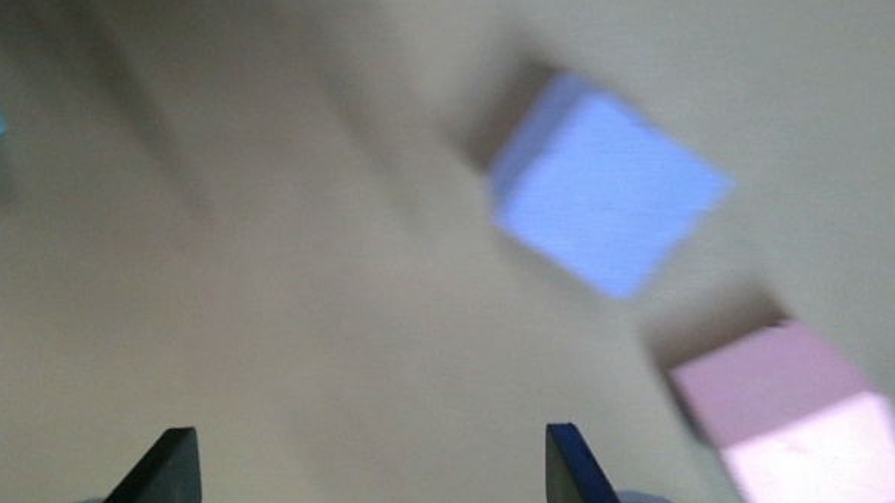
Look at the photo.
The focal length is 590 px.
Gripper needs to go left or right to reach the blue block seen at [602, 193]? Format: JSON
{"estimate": "right"}

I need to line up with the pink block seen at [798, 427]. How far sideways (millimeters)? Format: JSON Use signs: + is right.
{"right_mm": 168}

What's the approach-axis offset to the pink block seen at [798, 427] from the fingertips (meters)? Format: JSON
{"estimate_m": 0.068}

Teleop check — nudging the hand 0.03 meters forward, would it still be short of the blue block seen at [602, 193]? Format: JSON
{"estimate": true}

